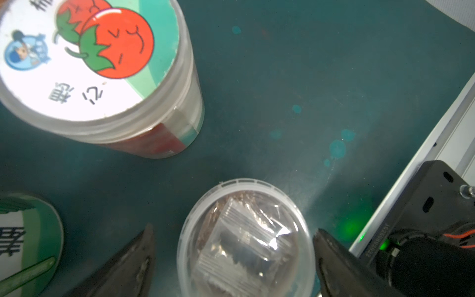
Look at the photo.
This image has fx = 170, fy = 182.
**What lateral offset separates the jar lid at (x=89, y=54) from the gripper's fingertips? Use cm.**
left by 6.2

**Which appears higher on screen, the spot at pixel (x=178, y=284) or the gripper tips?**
the gripper tips

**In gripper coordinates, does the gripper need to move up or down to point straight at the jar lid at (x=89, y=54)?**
up

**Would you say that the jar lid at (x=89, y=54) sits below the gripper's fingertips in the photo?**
no

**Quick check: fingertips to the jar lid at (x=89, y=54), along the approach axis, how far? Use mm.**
17

